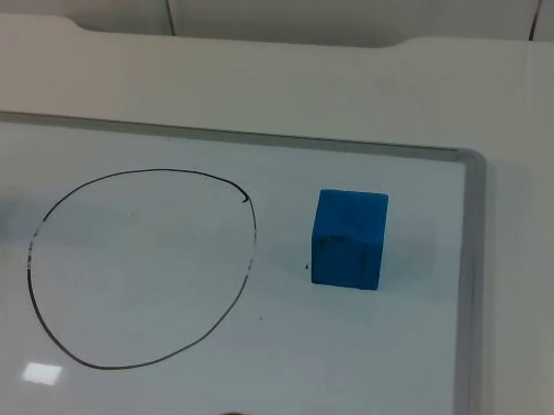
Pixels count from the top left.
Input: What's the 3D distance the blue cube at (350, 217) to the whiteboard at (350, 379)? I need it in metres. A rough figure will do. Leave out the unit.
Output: 0.11
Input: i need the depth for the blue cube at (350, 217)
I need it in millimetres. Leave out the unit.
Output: 452
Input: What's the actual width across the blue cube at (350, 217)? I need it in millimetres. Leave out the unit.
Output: 46
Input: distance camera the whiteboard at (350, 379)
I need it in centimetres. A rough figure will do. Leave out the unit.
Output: 43
